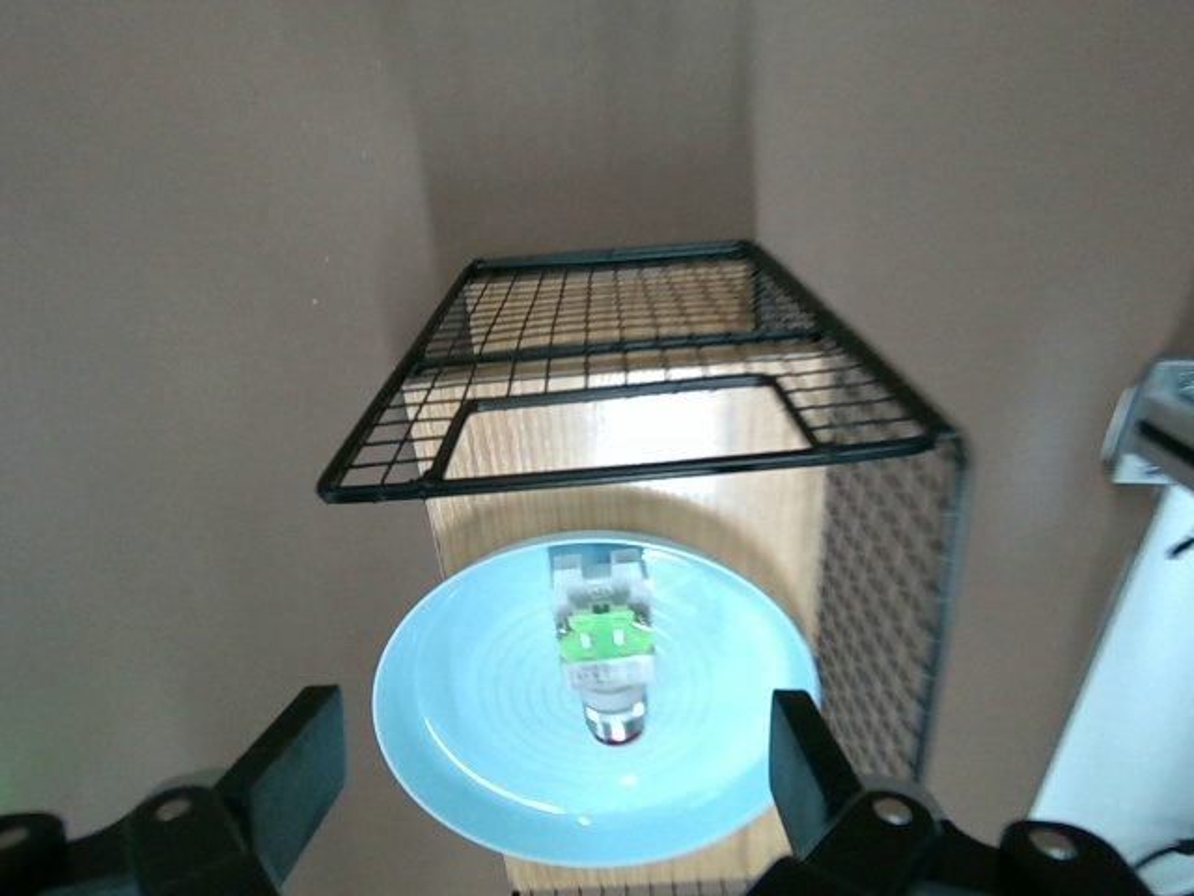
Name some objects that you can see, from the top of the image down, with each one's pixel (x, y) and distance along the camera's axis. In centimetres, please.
green and white connector: [601, 592], 27.0 cm
light blue plate: [474, 715], 32.4 cm

